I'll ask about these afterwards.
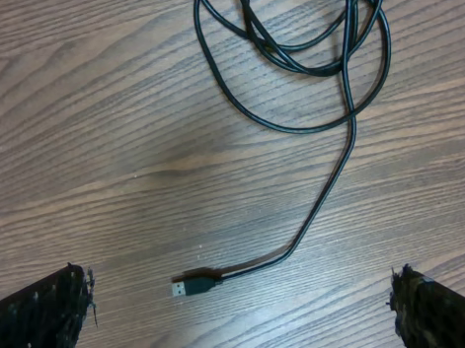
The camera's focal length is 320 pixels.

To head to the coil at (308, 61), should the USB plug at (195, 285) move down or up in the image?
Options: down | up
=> up
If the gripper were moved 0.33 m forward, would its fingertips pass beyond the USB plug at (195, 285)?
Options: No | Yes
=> Yes
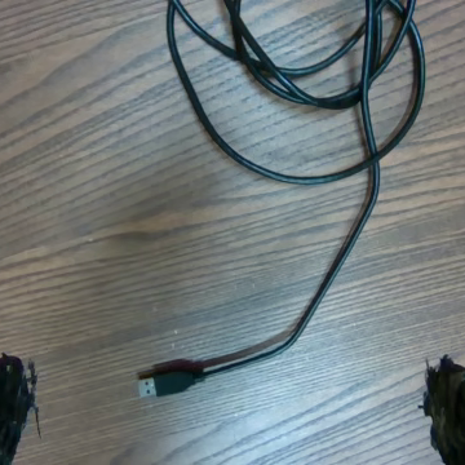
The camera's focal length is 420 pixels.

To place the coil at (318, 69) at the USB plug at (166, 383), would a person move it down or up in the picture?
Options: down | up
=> down
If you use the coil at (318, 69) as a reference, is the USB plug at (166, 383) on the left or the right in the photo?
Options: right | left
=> left
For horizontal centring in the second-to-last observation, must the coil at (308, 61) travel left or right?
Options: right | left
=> left
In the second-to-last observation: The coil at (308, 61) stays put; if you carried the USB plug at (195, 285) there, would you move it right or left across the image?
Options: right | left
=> right
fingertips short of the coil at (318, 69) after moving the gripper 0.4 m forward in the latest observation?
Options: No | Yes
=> No
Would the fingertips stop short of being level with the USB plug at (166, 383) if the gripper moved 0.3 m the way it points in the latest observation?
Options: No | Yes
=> No
